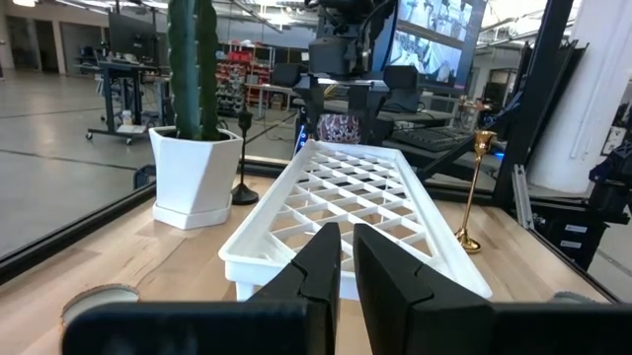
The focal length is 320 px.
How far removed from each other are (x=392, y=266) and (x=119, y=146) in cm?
389.2

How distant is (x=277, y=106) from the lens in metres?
4.488

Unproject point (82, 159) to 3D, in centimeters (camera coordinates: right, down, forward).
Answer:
(-213.1, -19.6, 285.5)

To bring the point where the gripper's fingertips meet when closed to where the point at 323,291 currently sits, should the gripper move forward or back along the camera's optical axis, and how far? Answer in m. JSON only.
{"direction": "back", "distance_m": 0.047}

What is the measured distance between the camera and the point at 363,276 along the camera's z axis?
9.0 cm

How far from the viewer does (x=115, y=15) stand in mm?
3180

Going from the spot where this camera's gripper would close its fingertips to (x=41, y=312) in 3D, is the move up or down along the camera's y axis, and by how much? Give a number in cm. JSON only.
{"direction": "down", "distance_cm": 10.9}

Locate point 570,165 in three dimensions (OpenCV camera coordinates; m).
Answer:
(2.838, -0.178, 3.573)

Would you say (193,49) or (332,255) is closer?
(332,255)

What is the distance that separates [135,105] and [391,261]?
4.073 m

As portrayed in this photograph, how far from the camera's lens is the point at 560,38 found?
0.603 meters

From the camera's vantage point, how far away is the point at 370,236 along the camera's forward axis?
9.3cm

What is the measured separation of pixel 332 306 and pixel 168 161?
1.495 ft

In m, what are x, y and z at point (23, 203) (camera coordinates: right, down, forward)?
(-1.885, 0.145, 2.019)

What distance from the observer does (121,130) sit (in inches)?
135.61

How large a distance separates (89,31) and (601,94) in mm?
6393

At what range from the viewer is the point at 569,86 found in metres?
3.466

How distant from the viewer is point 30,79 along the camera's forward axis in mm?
4565

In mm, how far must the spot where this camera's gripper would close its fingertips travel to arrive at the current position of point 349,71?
307

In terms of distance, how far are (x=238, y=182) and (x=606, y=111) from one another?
13.892 ft

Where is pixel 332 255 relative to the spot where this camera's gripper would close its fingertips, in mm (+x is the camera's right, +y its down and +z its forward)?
(-7, -1, -30)

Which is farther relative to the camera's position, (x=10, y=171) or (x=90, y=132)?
(x=90, y=132)

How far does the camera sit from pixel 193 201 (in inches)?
18.92

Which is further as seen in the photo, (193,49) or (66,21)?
(66,21)

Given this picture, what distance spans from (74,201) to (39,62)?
3.902 meters

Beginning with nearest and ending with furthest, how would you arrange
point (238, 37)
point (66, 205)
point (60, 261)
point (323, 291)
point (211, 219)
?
point (323, 291) → point (60, 261) → point (211, 219) → point (66, 205) → point (238, 37)

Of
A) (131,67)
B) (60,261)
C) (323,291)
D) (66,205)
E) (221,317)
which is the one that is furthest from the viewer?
(131,67)
